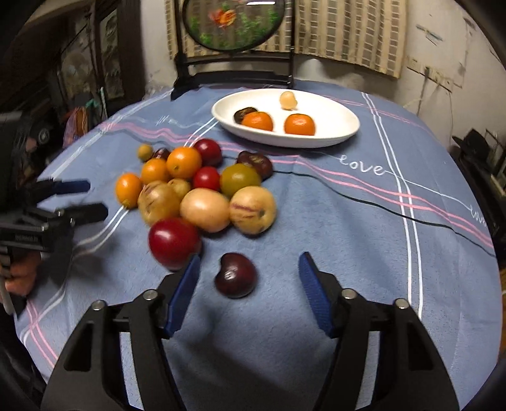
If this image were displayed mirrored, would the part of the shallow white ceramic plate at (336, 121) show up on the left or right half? left
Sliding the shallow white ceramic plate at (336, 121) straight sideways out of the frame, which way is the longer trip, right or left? left
